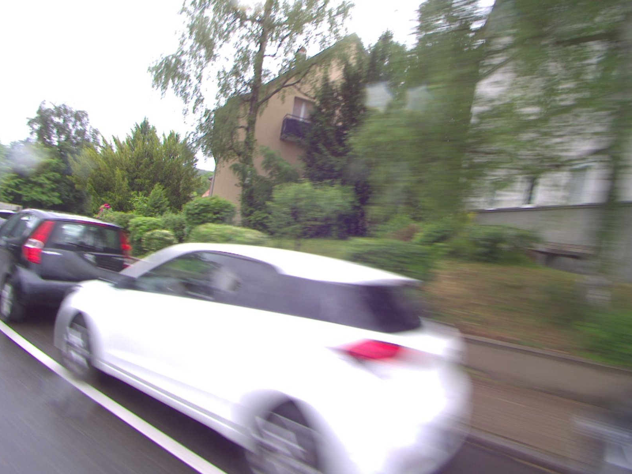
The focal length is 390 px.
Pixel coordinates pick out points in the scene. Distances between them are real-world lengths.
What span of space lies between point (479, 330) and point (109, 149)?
26147mm

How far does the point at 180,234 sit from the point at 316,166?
651 cm

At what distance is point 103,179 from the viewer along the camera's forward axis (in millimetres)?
25170

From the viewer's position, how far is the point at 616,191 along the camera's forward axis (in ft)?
18.0

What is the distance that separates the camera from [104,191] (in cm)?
2484

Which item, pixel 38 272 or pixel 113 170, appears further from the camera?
pixel 113 170

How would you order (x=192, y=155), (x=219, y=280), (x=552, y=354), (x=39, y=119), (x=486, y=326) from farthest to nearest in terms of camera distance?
(x=39, y=119)
(x=192, y=155)
(x=486, y=326)
(x=552, y=354)
(x=219, y=280)

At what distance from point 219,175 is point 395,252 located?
16.8 metres

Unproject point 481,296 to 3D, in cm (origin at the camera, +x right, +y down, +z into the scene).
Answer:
(290, 101, 683)

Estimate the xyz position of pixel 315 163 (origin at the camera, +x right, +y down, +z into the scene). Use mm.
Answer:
(-36, -3328, 18466)

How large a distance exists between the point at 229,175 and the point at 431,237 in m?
14.2

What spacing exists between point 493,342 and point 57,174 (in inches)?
2262

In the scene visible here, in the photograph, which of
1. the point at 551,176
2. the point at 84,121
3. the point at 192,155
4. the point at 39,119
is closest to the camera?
the point at 551,176

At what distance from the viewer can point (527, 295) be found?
6.66 m

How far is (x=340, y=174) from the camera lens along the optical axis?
16.0 meters

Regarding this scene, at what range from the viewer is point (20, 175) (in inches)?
1881

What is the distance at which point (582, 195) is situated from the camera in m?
10.8

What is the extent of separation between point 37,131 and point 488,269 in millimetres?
60966

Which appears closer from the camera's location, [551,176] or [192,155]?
[551,176]

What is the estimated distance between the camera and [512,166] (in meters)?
4.95

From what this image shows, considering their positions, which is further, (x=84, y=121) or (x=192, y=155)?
(x=84, y=121)

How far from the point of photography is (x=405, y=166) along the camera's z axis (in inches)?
205

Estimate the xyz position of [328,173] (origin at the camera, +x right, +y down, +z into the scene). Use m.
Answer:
(0.54, -2.66, 17.14)
